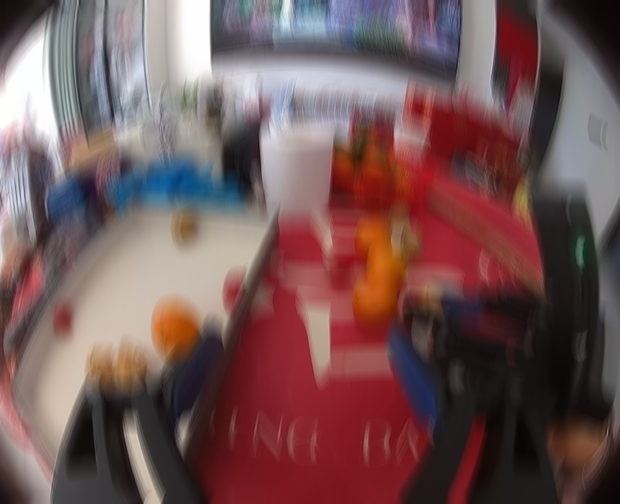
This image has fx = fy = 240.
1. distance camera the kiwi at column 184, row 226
224mm, roughly.
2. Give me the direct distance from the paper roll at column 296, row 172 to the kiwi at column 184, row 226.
Just about 128mm.
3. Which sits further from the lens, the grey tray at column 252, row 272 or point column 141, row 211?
I'd go with point column 141, row 211.
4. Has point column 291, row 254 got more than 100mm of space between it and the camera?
yes
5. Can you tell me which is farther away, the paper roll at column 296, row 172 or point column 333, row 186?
Point column 333, row 186, by depth.
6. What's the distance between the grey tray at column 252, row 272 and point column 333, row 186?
Estimated: 215mm.
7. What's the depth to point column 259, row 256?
The camera is 178mm from point column 259, row 256.
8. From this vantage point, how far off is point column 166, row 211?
It's roughly 238mm from the lens.
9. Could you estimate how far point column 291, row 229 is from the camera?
It's about 259mm away.
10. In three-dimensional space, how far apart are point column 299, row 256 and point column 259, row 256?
Best guess: 61mm.
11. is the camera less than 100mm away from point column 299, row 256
no
